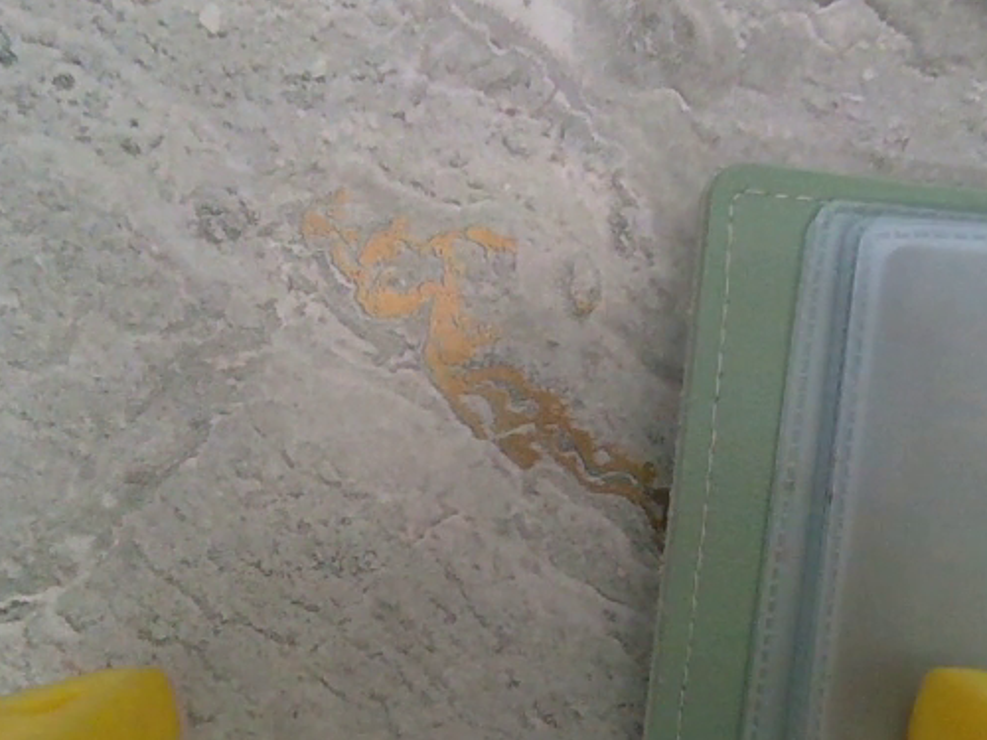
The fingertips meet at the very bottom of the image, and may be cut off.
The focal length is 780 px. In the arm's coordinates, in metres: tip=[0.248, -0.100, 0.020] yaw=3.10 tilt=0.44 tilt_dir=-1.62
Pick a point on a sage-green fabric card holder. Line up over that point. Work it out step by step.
Sage-green fabric card holder: at (920, 360)
Where the gripper would land: (543, 686)
Gap right in the image: about 0.043 m
Gap up in the image: about 0.042 m
Image right, in the arm's axes = (cos(yaw), sin(yaw)) = (cos(3.10), sin(3.10)) = (-0.999, 0.042)
Image up, in the arm's axes = (-sin(yaw), cos(yaw)) = (-0.042, -0.999)
Move = gap right * image right + gap up * image up = 0.043 * (-0.999, 0.042) + 0.042 * (-0.042, -0.999) = (-0.045, -0.040) m
New position = tip + move = (0.248, -0.100) + (-0.045, -0.040) = (0.203, -0.140) m
Length of the move = sqrt((-0.045)^2 + (-0.040)^2) = 0.060 m
Lined up already (within 0.02 m)? 0.060 >= 0.02, so no
